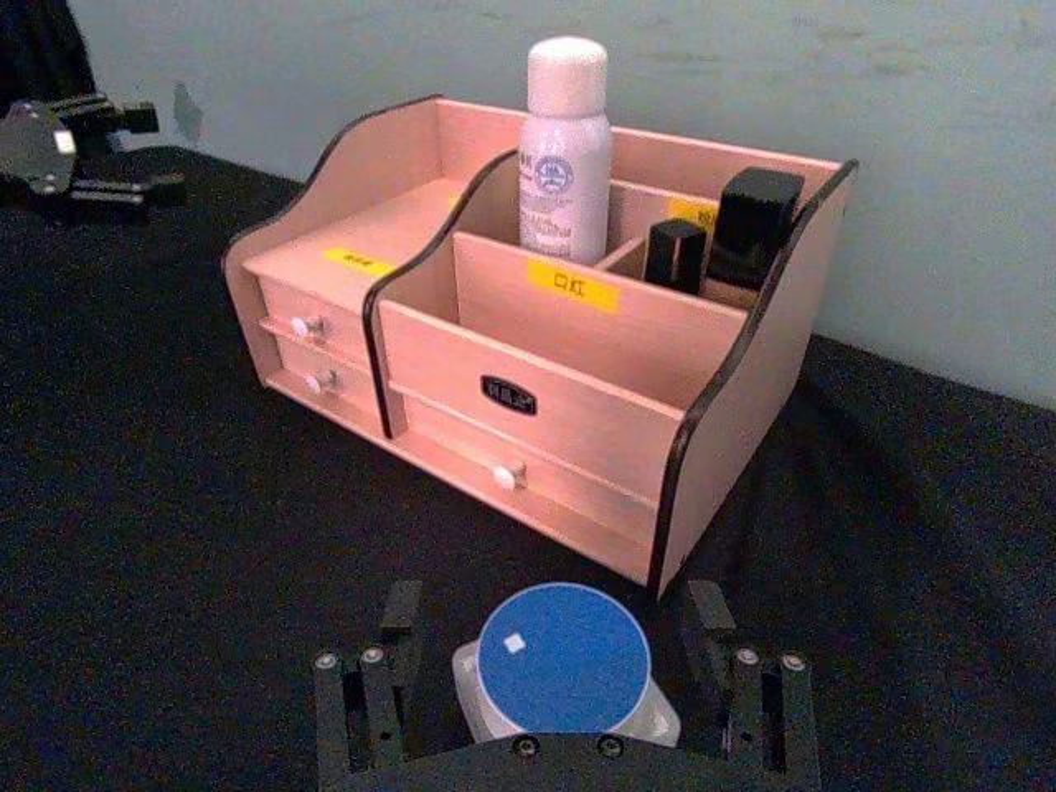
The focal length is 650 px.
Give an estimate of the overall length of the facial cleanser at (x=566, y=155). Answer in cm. 9.6 centimeters
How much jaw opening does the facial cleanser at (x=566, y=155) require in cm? 4.3 centimeters
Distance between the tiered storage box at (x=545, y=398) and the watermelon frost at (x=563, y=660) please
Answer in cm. 11.0 centimeters
